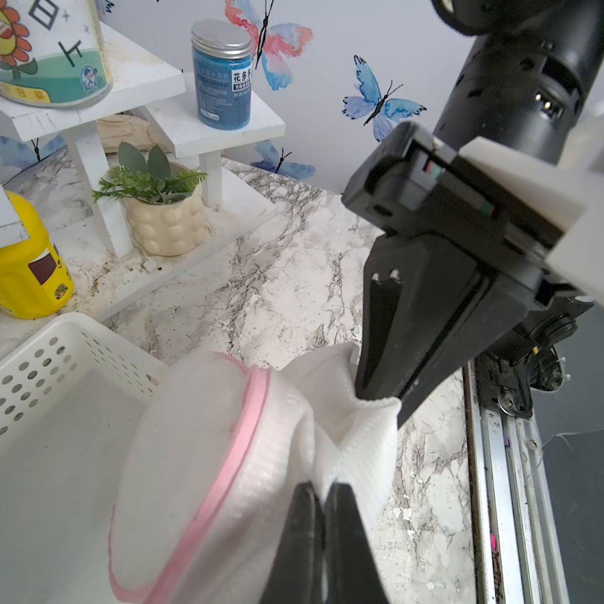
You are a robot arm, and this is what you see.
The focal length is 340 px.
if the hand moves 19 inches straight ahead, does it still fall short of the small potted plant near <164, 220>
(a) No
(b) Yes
a
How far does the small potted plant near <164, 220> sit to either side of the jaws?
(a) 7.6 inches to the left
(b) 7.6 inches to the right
a
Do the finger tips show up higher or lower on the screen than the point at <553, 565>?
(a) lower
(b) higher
b
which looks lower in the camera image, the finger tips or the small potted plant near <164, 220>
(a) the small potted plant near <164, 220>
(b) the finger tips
b
